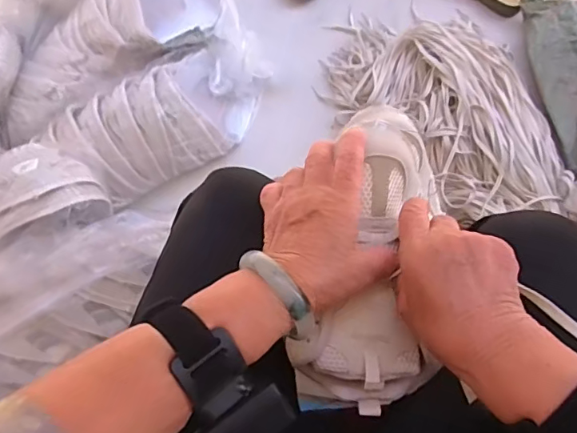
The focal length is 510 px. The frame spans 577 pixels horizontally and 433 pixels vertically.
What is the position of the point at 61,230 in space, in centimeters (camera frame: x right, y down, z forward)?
(-29.6, 1.8, 68.3)

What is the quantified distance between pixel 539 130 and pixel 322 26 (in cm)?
45.0

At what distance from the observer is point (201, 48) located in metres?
0.851

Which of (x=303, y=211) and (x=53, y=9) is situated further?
(x=53, y=9)

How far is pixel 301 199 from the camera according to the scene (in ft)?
1.166

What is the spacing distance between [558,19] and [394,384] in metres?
0.842

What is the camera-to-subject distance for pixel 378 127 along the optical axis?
38.9cm

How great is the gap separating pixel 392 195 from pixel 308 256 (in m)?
0.107

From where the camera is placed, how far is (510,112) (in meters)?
0.801

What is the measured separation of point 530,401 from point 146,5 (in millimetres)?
849

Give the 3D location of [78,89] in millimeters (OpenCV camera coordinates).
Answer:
(-324, -198, 805)

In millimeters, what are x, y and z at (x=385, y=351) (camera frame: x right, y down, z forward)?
(73, 100, 373)

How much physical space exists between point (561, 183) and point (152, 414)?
29.84 inches

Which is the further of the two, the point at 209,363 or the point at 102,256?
the point at 102,256

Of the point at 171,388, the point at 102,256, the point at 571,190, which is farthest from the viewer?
the point at 571,190

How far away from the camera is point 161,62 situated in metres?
0.810

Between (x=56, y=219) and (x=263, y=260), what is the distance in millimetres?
463

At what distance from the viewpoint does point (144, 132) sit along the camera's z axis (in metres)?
0.790

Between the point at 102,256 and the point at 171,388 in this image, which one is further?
the point at 102,256

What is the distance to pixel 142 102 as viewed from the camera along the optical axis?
30.73 inches

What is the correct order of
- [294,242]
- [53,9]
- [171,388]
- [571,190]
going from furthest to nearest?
[53,9] > [571,190] > [294,242] > [171,388]

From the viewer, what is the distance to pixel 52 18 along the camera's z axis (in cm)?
87.1

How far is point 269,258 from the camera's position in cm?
32.1
